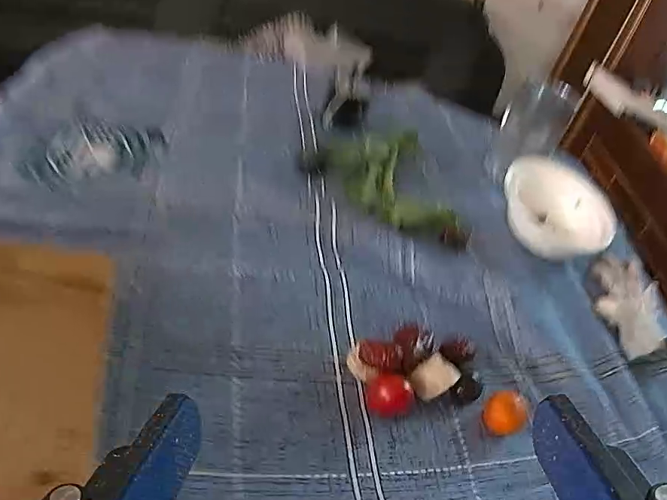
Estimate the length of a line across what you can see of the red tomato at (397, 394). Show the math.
Physical size ≈ 3.1 cm
Edges: (366, 394), (414, 394)
Size in the image = 414 − 366 = 48 px
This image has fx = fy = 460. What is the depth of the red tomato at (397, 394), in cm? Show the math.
Distance from the camera = focal length × physical size ÷ size in the image = 460 × 3.1 ÷ 48 = 29.7 cm
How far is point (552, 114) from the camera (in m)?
0.55
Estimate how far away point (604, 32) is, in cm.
113.7
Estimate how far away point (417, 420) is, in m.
0.31
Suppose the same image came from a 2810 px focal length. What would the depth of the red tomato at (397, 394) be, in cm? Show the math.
Distance from the camera = focal length × physical size ÷ size in the image = 2810 × 3.1 ÷ 48 = 181.5 cm
